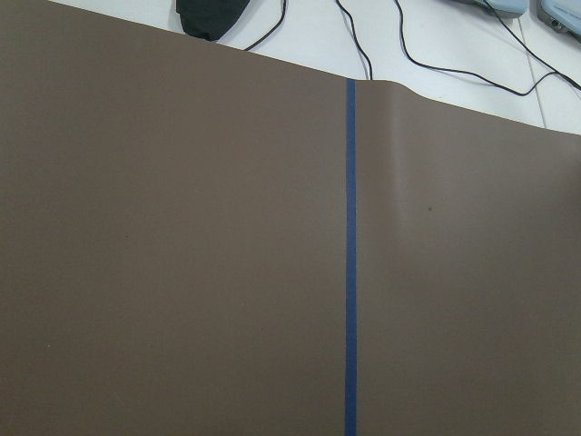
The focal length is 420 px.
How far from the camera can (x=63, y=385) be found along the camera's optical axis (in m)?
0.295

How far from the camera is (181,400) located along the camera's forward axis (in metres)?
0.312

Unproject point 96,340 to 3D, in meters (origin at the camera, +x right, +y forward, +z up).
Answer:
(-0.144, 0.312, -0.089)

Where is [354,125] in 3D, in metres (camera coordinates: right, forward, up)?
(0.070, 0.461, 0.103)

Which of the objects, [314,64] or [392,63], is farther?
[392,63]

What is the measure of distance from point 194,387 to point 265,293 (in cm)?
9.2

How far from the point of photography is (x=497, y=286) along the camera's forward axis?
16.96 inches

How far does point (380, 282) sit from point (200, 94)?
10.07 inches

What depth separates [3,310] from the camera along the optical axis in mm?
303

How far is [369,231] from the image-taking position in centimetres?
41.5

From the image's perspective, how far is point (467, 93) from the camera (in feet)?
2.309

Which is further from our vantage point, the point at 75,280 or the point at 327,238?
the point at 327,238

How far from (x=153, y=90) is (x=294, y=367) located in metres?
0.289

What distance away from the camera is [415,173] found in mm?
459

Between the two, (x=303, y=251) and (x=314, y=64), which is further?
(x=314, y=64)

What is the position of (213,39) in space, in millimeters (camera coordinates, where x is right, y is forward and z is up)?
(-107, 585, 251)

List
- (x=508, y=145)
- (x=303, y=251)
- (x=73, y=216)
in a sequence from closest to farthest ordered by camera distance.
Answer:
(x=73, y=216)
(x=303, y=251)
(x=508, y=145)

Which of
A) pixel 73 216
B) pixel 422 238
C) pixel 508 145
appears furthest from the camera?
pixel 508 145

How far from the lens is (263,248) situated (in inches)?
14.84

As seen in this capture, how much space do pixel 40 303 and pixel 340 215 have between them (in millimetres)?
264

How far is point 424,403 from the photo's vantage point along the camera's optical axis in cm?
36.2

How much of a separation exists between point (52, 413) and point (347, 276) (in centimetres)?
25.2

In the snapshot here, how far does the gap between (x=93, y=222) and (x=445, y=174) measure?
1.184 ft
